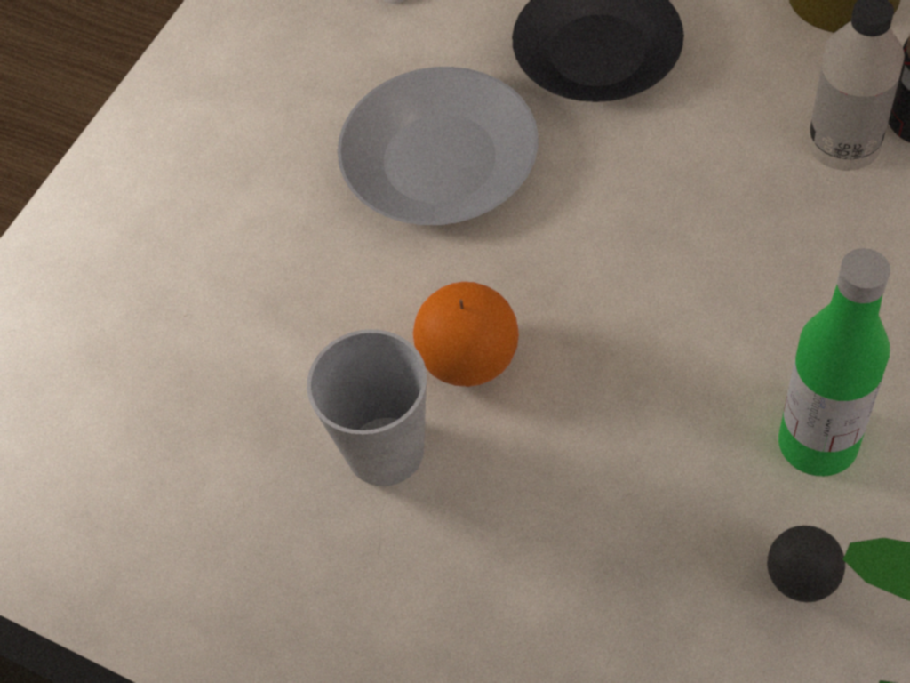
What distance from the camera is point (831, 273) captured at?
47.00 inches

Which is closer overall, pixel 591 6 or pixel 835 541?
pixel 835 541

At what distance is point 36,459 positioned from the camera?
1.165 m

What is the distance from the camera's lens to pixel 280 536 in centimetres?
111.3

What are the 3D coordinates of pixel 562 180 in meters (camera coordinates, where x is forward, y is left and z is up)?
(1.265, -0.092, 0.137)

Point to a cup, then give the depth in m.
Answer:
(372,398), 1.133 m

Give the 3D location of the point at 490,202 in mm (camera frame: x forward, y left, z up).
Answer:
(1235, -29, 116)

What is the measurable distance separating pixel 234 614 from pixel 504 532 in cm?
20.7

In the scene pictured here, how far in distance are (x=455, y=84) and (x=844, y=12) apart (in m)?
0.347

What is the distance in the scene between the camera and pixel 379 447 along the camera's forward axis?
1055 millimetres

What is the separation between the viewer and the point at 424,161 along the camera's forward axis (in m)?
1.283

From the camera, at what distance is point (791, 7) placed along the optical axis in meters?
1.345

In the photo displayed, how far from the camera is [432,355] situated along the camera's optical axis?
1121 mm

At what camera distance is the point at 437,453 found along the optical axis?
113.9 cm

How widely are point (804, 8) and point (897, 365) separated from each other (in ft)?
1.194

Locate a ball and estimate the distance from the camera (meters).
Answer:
[806,564], 1.014 meters

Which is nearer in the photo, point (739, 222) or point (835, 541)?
point (835, 541)

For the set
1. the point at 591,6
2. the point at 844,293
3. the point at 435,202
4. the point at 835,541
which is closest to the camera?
the point at 844,293

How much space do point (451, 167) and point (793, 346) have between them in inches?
12.97
